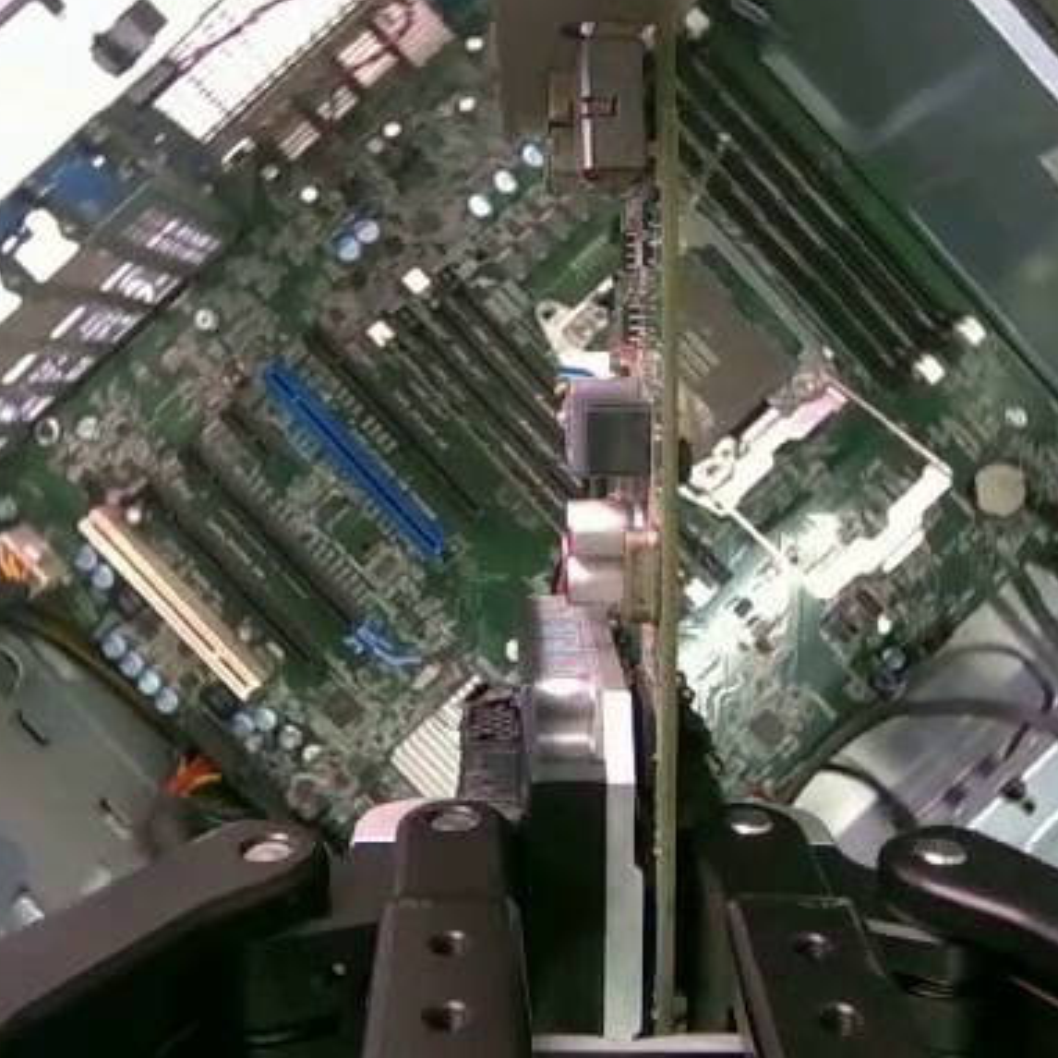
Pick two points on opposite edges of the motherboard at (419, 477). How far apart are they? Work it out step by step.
Real size ≈ 31.6 cm
Opposite edges: (164, 715), (807, 117)
Size in pixels = √((807 − 164)² + (715 − 117)²) = 878 px
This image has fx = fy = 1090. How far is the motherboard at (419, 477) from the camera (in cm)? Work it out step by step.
Distance from the camera = focal length × real size ÷ size in pixels = 1090 × 31.6 ÷ 878 = 39.2 cm
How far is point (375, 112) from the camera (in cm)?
39.0
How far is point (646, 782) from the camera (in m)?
0.12
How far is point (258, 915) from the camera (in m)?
0.09
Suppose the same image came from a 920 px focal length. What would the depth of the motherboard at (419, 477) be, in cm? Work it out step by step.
Distance from the camera = focal length × real size ÷ size in pixels = 920 × 31.6 ÷ 878 = 33.1 cm
